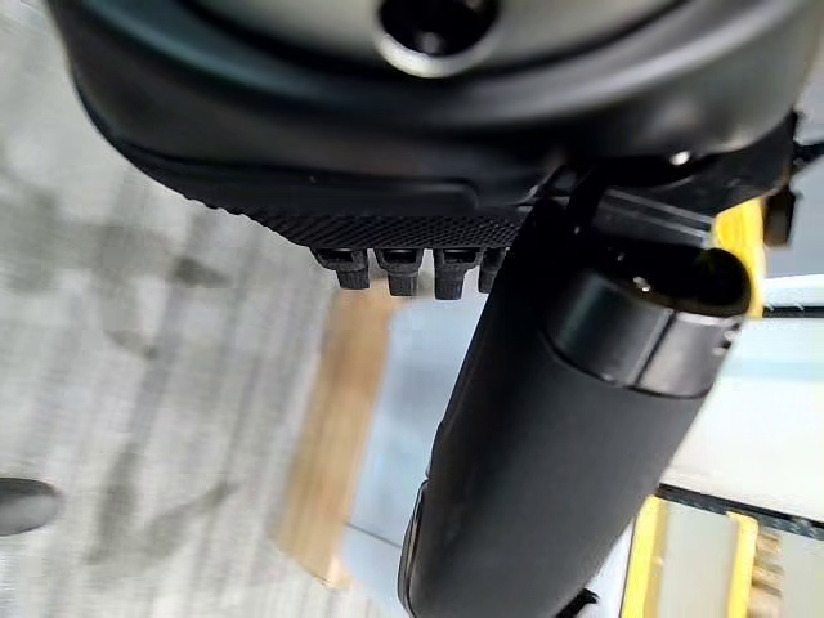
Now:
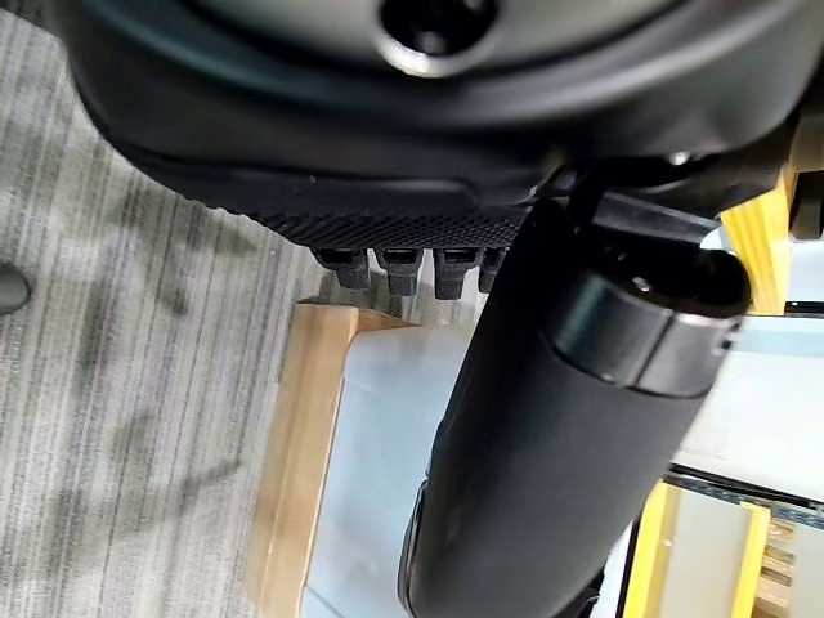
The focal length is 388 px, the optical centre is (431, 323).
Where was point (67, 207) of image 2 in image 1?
hidden
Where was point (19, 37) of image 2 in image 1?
hidden
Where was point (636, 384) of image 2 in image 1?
on the gripper
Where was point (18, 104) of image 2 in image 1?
hidden
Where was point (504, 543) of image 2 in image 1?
on the gripper
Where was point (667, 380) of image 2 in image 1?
on the gripper
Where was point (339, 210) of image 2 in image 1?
on the gripper
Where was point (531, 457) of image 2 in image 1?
on the gripper
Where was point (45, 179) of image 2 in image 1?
hidden
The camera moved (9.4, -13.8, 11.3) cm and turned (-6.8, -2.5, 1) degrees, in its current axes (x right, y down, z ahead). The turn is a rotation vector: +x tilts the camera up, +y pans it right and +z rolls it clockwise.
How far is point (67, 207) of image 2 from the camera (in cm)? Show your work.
In image 1: hidden, so can't triangulate
Depth ≈ 47.2 cm
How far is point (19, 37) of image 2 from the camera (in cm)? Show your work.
In image 1: hidden, so can't triangulate
Depth ≈ 41.8 cm
